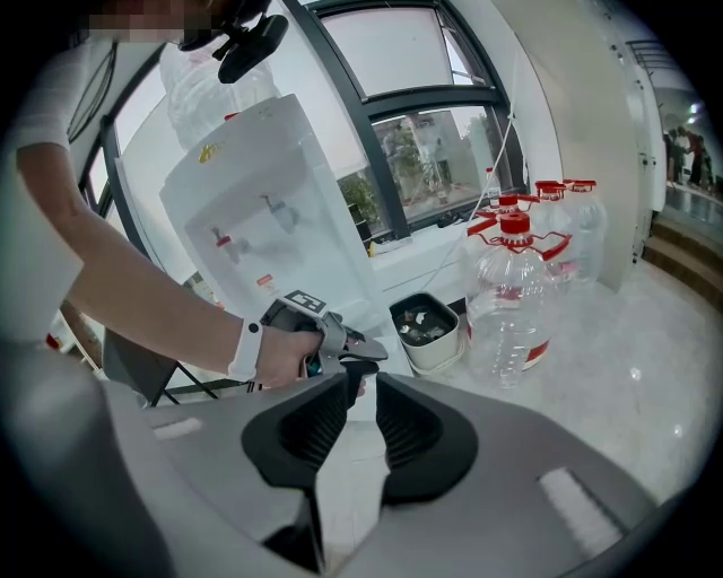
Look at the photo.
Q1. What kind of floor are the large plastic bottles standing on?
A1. They are standing on a shiny, pale floor.

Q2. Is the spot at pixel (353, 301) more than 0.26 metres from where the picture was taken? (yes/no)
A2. yes

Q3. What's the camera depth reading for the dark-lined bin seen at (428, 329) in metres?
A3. 0.563 metres

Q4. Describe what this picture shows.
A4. A person's arm holds a gripper device in front of a white water dispenser by a window, with a small bin and several large clear bottles with red caps nearby.

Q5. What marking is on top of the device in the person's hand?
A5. A black and white square marker

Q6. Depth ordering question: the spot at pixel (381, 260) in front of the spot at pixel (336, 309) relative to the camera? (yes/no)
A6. no

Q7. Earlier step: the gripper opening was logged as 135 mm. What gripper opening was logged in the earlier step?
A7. 135 mm

